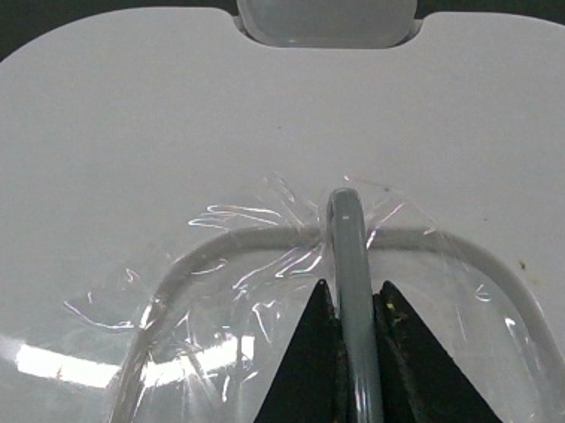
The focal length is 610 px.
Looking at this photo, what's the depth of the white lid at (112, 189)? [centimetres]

Estimated at 15.4 centimetres.

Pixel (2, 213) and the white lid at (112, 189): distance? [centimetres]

Roughly 2.7 centimetres.

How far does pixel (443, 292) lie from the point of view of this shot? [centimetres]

Roughly 13.4 centimetres from the viewpoint.

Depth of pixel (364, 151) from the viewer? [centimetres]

Looks like 15.7 centimetres.

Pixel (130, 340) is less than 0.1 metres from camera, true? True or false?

false

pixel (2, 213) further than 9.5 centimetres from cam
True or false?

true

